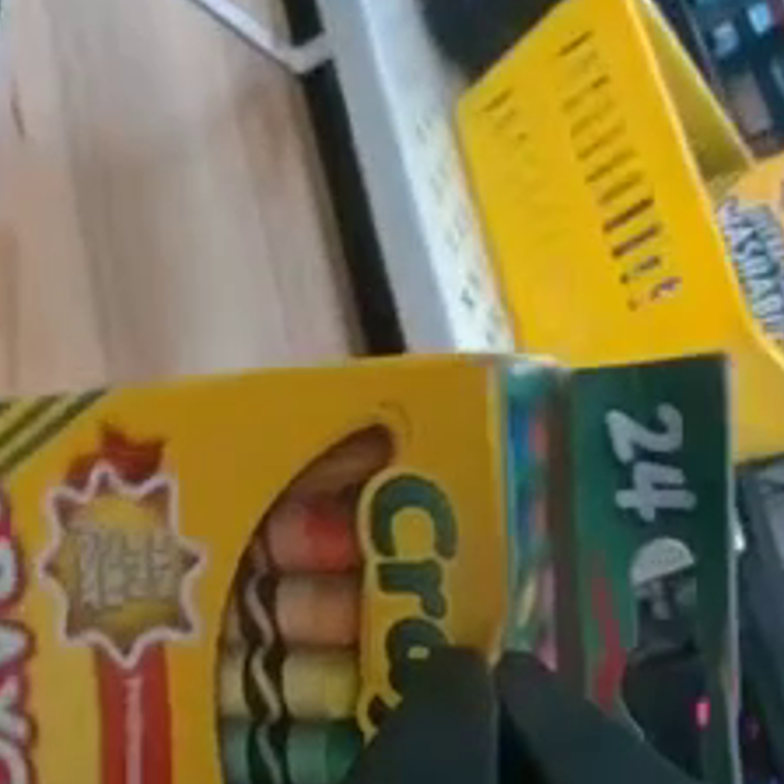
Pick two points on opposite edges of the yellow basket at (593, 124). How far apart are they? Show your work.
Actual span ≈ 5.6 cm
Edges: (501, 286), (709, 203)
Span in the image = √((709 − 501)² + (286 − 203)²) = 224 px
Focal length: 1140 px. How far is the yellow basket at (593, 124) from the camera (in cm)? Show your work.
Distance = focal length × actual span ÷ span in the image = 1140 × 5.6 ÷ 224 = 28.5 cm
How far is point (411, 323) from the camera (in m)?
0.263
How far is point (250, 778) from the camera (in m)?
0.118
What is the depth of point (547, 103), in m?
0.295
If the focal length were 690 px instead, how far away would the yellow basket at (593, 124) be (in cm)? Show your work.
Distance = focal length × actual span ÷ span in the image = 690 × 5.6 ÷ 224 = 17.2 cm
